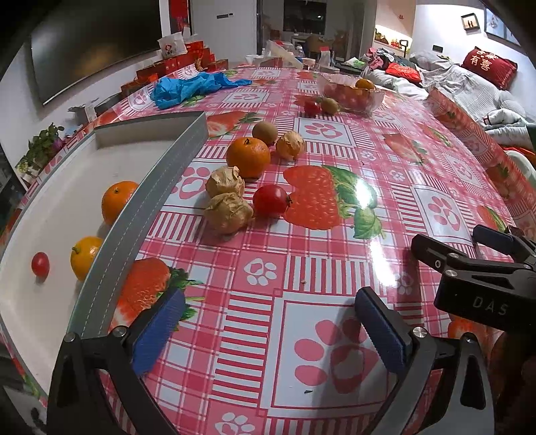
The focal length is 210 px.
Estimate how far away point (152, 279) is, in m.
0.12
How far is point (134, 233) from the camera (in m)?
0.12
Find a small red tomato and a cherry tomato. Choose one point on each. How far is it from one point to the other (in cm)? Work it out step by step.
Small red tomato: pixel (270, 198), depth ≈ 13.6 cm
Cherry tomato: pixel (311, 107), depth ≈ 25.5 cm
Gap across the image ≈ 16.4 cm
Depth gap = 25.5 - 13.6 = 11.9 cm
Total distance = sqrt(gap across the image^2 + depth gap^2) = sqrt(16.4^2 + 11.9^2) = 20.3 cm
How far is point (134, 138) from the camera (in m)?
0.22
